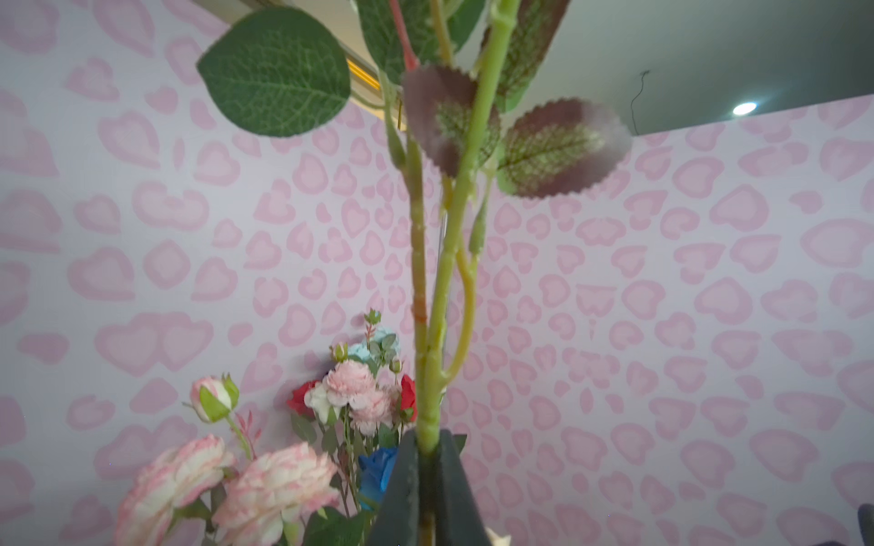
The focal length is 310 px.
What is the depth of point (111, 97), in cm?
36.7
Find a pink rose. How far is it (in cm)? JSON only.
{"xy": [183, 472], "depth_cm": 20.3}
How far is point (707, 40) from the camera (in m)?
1.758
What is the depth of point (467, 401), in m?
0.815
